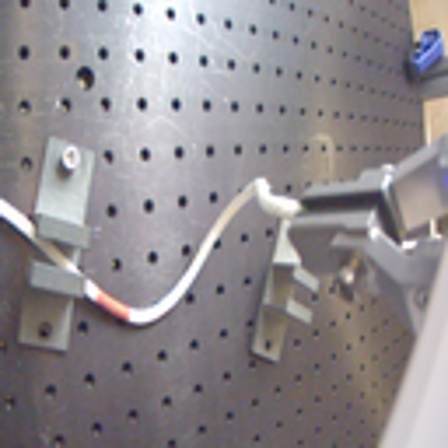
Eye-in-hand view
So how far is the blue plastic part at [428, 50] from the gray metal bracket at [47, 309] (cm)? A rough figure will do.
They're about 49 cm apart.
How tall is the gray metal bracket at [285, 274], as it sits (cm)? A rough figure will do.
I'd say 3 cm.
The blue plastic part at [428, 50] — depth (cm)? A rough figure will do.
The camera is 43 cm from the blue plastic part at [428, 50].
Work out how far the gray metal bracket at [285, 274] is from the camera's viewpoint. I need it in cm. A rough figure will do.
About 28 cm.
